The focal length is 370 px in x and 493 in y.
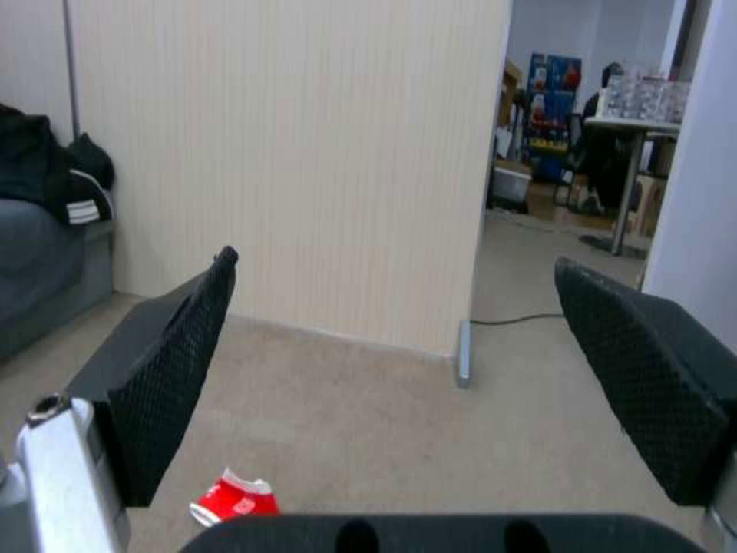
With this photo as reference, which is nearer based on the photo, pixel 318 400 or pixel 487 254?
pixel 318 400

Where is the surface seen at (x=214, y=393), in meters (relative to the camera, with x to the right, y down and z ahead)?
(-0.379, 0.214, 0.914)

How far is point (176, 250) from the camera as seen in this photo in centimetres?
122.2

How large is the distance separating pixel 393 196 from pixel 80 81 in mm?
993

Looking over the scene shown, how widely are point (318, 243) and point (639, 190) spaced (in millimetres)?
3624

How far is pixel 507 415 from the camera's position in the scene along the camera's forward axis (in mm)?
984

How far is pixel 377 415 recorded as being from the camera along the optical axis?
3.018ft

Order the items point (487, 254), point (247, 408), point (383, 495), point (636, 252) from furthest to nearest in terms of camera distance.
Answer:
point (636, 252) > point (487, 254) > point (247, 408) > point (383, 495)

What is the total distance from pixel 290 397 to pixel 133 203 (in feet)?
2.436

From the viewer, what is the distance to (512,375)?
1.152 metres

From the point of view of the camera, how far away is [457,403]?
1.003 meters

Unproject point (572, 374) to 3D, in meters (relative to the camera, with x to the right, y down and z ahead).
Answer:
(0.647, 0.237, 1.205)

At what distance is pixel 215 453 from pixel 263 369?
0.893 ft

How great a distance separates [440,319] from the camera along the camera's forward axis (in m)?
1.162

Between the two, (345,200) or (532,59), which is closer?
(345,200)

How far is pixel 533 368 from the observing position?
1204mm

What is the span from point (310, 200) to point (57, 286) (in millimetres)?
709

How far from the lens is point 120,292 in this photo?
1.283m

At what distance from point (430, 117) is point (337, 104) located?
0.861 ft

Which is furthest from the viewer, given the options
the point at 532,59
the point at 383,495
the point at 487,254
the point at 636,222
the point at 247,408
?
the point at 532,59

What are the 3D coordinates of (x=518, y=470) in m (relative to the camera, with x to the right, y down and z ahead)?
(0.324, 0.319, 0.822)

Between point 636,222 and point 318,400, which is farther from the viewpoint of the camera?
point 636,222

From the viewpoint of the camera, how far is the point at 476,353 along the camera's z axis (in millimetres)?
1238
